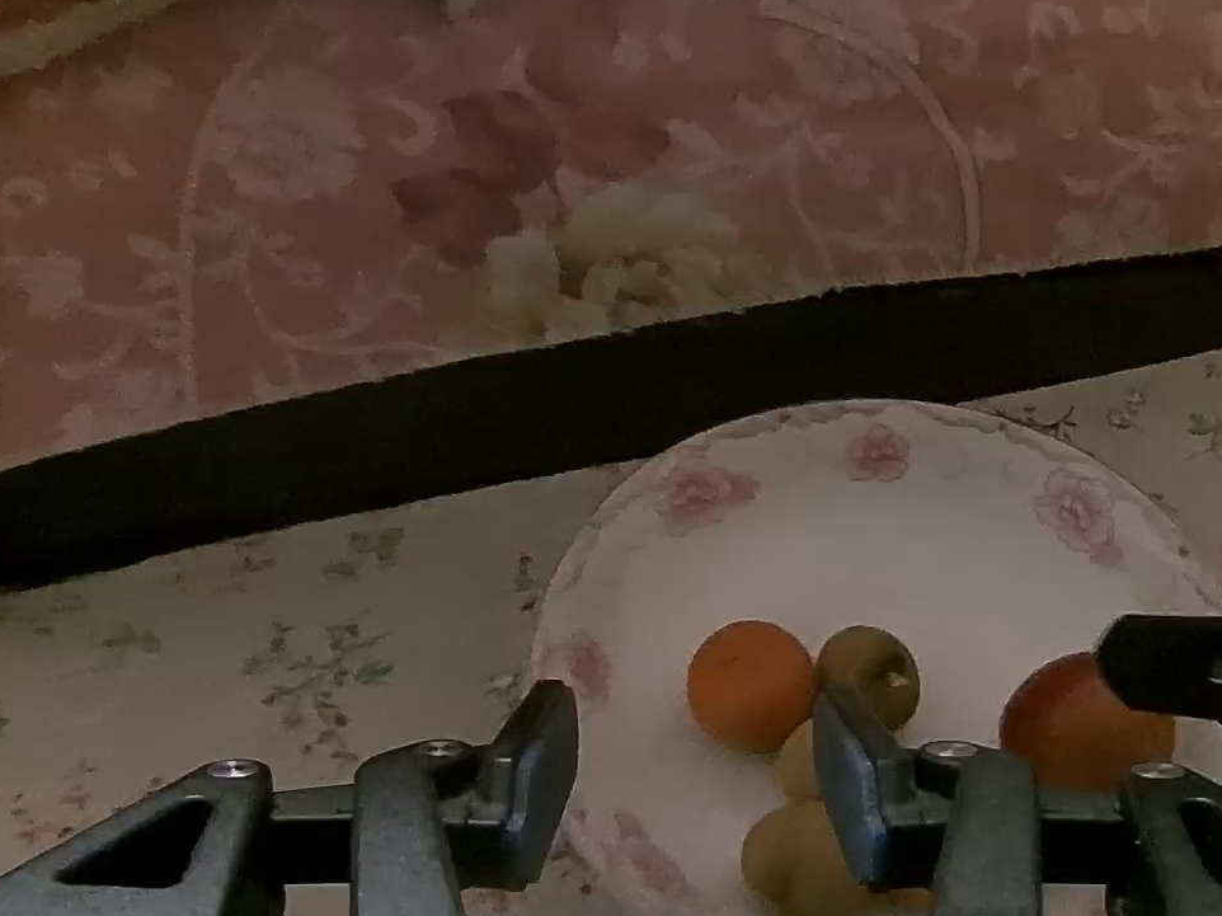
Judging by the image, which way, down or up, should the plate near 960,531 go to reach the orange fruit near 750,675? Down.
Which side of the image would the plate near 960,531 move toward on its way to the orange fruit near 750,675, the left or the right? Left.
Would the gripper, opening to 2 centimeters, be too small for the orange fruit near 750,675? Yes or no? Yes.
